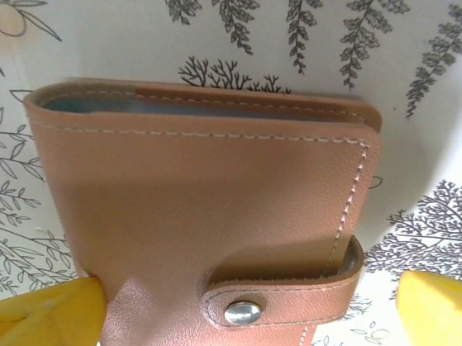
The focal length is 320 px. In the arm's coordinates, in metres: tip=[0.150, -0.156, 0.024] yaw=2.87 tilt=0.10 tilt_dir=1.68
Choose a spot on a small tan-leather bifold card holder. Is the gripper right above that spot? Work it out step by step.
Small tan-leather bifold card holder: at (209, 202)
Spot straight below the gripper: (250, 290)
Error right in the image ≈ -0.009 m
Error up in the image ≈ 0.034 m
Image right, in the arm's axes = (cos(yaw), sin(yaw)) = (cos(2.87), sin(2.87)) = (-0.963, 0.268)
Image up, in the arm's axes = (-sin(yaw), cos(yaw)) = (-0.268, -0.963)
Move = error right × image right + error up × image up = -0.009 × (-0.963, 0.268) + 0.034 × (-0.268, -0.963) = (0.000, -0.035) m
New position = tip + move = (0.150, -0.156) + (0.000, -0.035) = (0.150, -0.191) m
Distance to move = √(0.000² + (-0.035)²) = 0.035 m
Lined up (within 0.02 m)? 0.035 ≥ 0.02, so no
